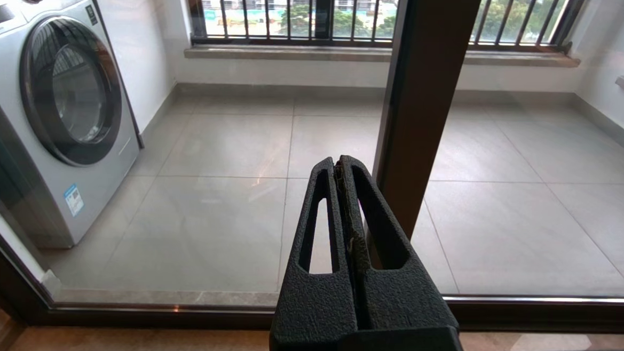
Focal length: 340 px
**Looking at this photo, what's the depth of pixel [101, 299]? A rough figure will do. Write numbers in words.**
forty-two inches

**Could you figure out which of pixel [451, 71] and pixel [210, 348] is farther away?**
pixel [210, 348]

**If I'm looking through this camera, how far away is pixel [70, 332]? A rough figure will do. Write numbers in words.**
thirty-nine inches

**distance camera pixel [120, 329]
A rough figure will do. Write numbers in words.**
thirty-nine inches

